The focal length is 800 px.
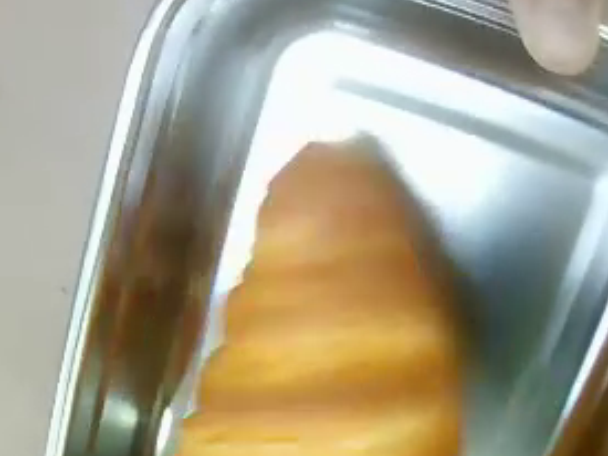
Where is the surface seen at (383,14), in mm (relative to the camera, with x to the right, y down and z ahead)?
(19, -50, 182)

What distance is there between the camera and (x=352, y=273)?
156 mm

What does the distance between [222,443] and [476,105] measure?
9.9 cm

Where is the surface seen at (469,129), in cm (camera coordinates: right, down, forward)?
(4.0, -2.5, 19.1)

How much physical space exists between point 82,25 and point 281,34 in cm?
5.6

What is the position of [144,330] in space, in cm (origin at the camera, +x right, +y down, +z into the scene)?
(-3.9, 2.5, 19.4)

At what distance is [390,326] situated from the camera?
152 millimetres

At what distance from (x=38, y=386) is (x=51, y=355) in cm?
1.1

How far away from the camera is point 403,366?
5.91 inches

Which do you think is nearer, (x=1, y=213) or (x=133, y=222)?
(x=133, y=222)

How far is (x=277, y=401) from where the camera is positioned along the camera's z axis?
0.487 feet

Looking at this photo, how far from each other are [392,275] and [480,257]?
0.046m

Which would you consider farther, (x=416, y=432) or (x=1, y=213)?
(x=1, y=213)

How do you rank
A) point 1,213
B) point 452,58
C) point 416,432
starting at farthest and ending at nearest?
point 1,213 > point 452,58 > point 416,432

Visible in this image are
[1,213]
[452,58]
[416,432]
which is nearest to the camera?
[416,432]

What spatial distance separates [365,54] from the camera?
7.45 inches

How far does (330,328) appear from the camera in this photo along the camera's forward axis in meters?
0.150

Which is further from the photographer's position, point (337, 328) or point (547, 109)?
point (547, 109)

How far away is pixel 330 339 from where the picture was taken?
0.150 m

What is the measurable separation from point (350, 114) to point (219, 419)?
83mm

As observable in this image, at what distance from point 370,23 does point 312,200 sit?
4.9 centimetres

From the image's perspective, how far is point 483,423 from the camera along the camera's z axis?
202 millimetres

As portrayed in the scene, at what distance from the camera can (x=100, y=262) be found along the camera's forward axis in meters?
0.156
